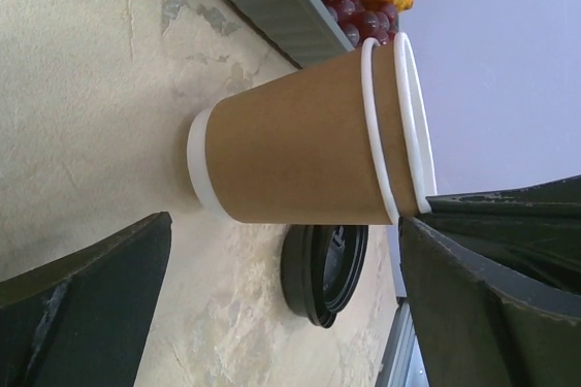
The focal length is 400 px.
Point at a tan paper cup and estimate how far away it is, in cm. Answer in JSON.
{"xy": [311, 147], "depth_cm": 16.0}
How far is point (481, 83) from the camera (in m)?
0.522
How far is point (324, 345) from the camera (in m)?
0.363
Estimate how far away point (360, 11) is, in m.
0.314
